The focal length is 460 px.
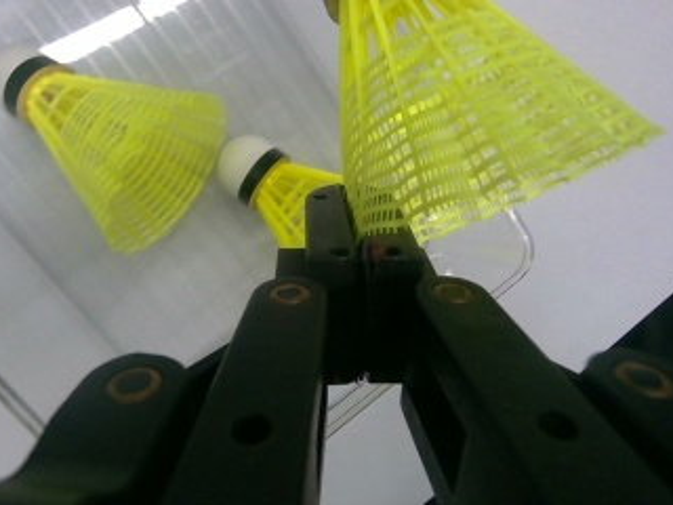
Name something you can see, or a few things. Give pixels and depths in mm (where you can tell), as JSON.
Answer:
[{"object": "held shuttlecock", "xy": [463, 116]}, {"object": "box", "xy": [3, 261], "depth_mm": 183}]

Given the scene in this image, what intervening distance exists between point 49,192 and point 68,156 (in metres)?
0.05

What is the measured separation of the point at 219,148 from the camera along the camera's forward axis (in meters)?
0.20

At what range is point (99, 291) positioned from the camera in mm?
194

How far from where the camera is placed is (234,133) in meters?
0.20

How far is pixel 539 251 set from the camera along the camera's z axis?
0.814 ft

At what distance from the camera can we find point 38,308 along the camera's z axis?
7.42 inches

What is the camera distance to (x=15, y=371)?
0.19 m

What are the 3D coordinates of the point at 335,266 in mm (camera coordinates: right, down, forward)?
(0, 3, 88)

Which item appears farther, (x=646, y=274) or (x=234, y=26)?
(x=646, y=274)

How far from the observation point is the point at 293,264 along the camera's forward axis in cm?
9.8

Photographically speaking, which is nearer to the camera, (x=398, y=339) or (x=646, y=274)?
(x=398, y=339)

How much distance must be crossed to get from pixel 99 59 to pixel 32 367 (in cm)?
13.3

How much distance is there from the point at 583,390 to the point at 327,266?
4.6cm

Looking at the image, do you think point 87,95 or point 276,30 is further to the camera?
point 276,30

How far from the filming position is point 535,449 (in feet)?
0.17

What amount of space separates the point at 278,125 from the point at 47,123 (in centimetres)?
9.2

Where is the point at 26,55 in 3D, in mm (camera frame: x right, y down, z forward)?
(-110, -70, 158)
